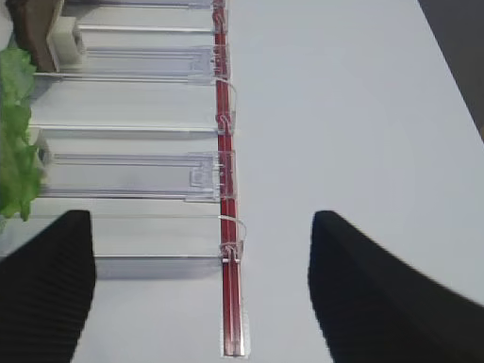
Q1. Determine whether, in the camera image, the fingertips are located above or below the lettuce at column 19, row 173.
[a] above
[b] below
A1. b

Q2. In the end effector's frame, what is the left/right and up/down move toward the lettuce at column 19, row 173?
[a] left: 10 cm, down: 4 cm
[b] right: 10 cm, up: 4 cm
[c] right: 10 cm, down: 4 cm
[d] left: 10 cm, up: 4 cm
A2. a

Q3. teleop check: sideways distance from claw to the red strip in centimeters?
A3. right: 2 cm

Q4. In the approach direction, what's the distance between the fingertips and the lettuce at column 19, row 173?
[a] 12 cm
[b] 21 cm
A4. a

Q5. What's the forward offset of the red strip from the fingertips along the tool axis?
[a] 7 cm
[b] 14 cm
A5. b

